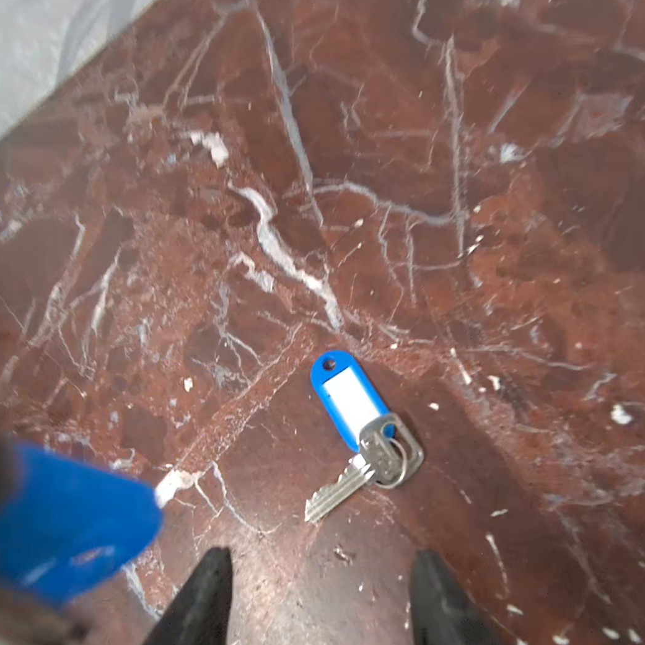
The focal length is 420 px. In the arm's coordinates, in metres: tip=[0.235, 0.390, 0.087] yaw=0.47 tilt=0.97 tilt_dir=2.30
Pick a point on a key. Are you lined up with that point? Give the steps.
Key: pixel (332, 494)
Going straight down, the gripper lands at: (379, 559)
Error right in the picture ≈ -0.018 m
Error up in the picture ≈ 0.022 m
Picture right, in the arm's axes = (cos(yaw), sin(yaw)) = (cos(0.47), sin(0.47)) = (0.892, 0.453)
Picture up, in the arm's axes = (-sin(yaw), cos(yaw)) = (-0.453, 0.892)
Move = error right × picture right + error up × picture up = -0.018 × (0.892, 0.453) + 0.022 × (-0.453, 0.892) = (-0.026, 0.011) m
New position = tip + move = (0.235, 0.390) + (-0.026, 0.011) = (0.209, 0.401) m
Distance to move = √((-0.026)² + 0.011²) = 0.028 m
Lined up (within 0.02 m)? 0.028 ≥ 0.02, so no
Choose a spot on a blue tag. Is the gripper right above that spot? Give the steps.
Blue tag: pixel (349, 396)
Going straight down, the gripper lands at: (379, 559)
Error right in the picture ≈ -0.009 m
Error up in the picture ≈ 0.060 m
Picture right, in the arm's axes = (cos(yaw), sin(yaw)) = (cos(0.47), sin(0.47)) = (0.892, 0.453)
Picture up, in the arm's axes = (-sin(yaw), cos(yaw)) = (-0.453, 0.892)
Move = error right × picture right + error up × picture up = -0.009 × (0.892, 0.453) + 0.060 × (-0.453, 0.892) = (-0.035, 0.049) m
New position = tip + move = (0.235, 0.390) + (-0.035, 0.049) = (0.200, 0.439) m
Distance to move = √((-0.035)² + 0.049²) = 0.060 m
Lined up (within 0.02 m)? 0.060 ≥ 0.02, so no
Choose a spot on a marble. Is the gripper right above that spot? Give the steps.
Marble: pixel (563, 181)
Going straight down, the gripper lands at: (379, 559)
Error right in the picture ≈ 0.096 m
Error up in the picture ≈ 0.144 m
Picture right, in the arm's axes = (cos(yaw), sin(yaw)) = (cos(0.47), sin(0.47)) = (0.892, 0.453)
Picture up, in the arm's axes = (-sin(yaw), cos(yaw)) = (-0.453, 0.892)
Move = error right × picture right + error up × picture up = 0.096 × (0.892, 0.453) + 0.144 × (-0.453, 0.892) = (0.020, 0.172) m
New position = tip + move = (0.235, 0.390) + (0.020, 0.172) = (0.255, 0.562) m
Distance to move = √(0.020² + 0.172²) = 0.173 m
Lined up (within 0.02 m)? 0.173 ≥ 0.02, so no
